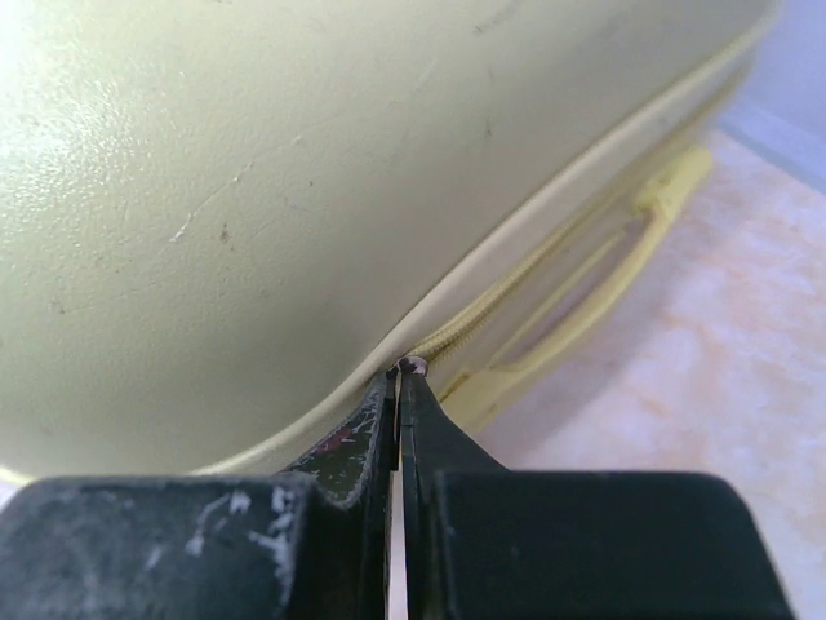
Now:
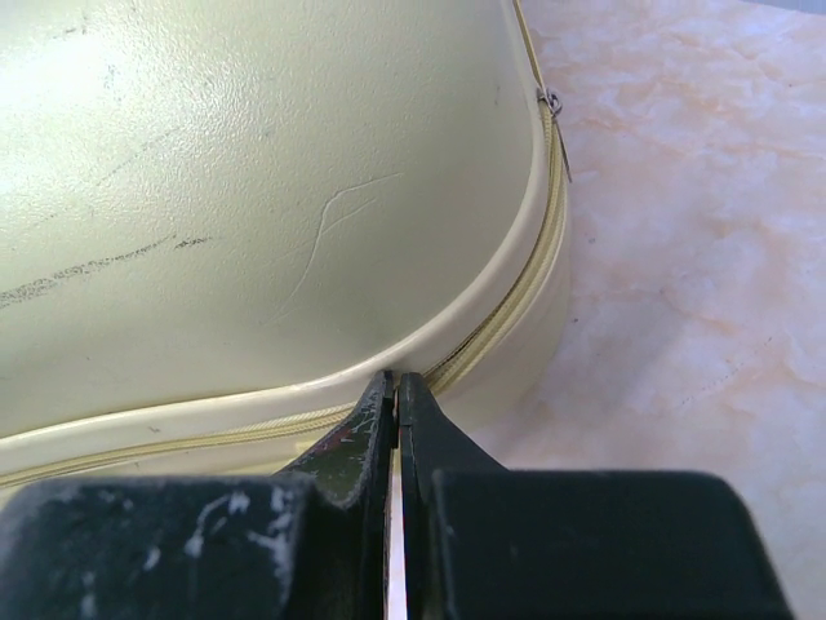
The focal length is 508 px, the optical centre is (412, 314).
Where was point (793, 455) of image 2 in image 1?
hidden
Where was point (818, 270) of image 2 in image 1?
[740, 380]
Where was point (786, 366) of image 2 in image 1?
[701, 455]
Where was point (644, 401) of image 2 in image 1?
[577, 458]
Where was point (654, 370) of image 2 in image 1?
[592, 432]
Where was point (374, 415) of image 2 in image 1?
on the gripper
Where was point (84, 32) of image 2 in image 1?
out of view
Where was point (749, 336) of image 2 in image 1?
[676, 422]
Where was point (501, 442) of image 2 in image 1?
hidden
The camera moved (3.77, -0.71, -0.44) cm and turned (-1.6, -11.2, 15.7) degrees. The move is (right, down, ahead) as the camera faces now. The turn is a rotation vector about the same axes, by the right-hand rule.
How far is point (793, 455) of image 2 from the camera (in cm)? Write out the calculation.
Same point in image 1: hidden, so can't triangulate
Depth ≈ 21.2 cm
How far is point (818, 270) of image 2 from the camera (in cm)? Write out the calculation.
Same point in image 1: (740, 380)
Lens distortion: small
With the camera's turn undone = (740, 380) rotated by (1.6, 11.2, -15.7) degrees = (907, 254)
Shift in x = 907 - 818 = 89 px
Pixels from centre = 907 - 412 = 495 px
Depth = (focal length · move right - pixels from centre · move ahead) / shift = (508 · 3.77 - 495 · (-0.44)) / 89 = (1915.16 - (-217.8)) / 89 = 2132.96 / 89 = 24.0 cm
